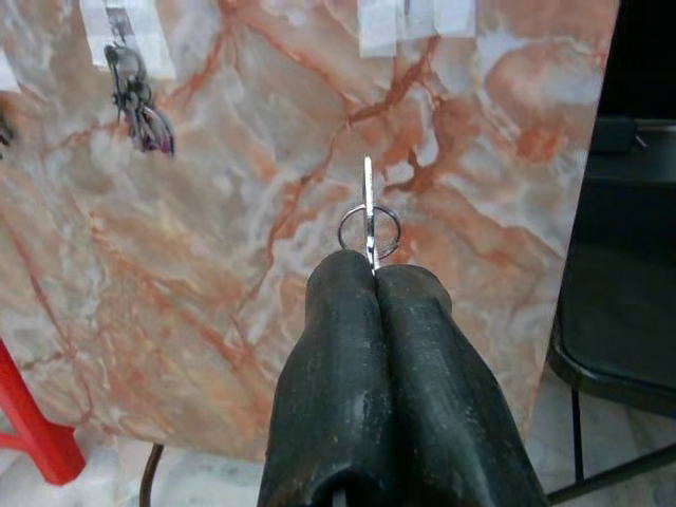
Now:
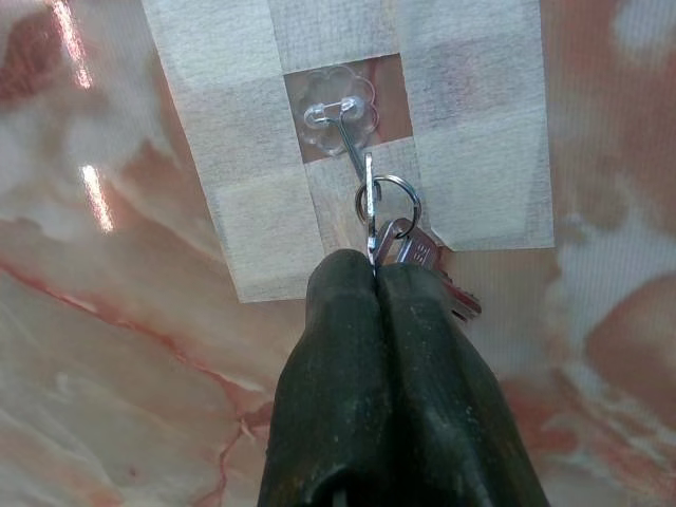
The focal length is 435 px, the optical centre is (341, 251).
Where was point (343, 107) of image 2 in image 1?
out of view
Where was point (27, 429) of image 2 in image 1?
[238, 139]
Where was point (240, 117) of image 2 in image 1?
out of view
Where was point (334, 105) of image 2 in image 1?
out of view
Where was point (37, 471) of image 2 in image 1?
[234, 167]
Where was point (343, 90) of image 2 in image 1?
out of view
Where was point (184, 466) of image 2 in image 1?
[309, 162]
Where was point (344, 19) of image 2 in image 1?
out of view
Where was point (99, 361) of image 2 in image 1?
[286, 99]
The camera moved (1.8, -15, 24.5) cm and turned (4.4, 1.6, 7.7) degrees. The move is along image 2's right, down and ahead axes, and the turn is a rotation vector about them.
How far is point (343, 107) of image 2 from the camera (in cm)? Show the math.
In image 1: out of view, so can't triangulate
Depth ~ 11.6 cm
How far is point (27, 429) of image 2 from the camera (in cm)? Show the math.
In image 1: (238, 139)
Lens distortion: small
With the camera's turn undone = (238, 139) rotated by (-4.4, -1.6, -7.7) degrees = (215, 189)
Disparity in y = 189 - 429 = -240 px
Pixels from centre = 189 - 251 = -62 px
Depth = (focal length * move down - pixels from centre * move ahead) / disparity = (435 * (-15) - (-62) * 24.5) / (-240) = (-6525 - (-1519)) / (-240) = -5006 / (-240) = 20.9 cm
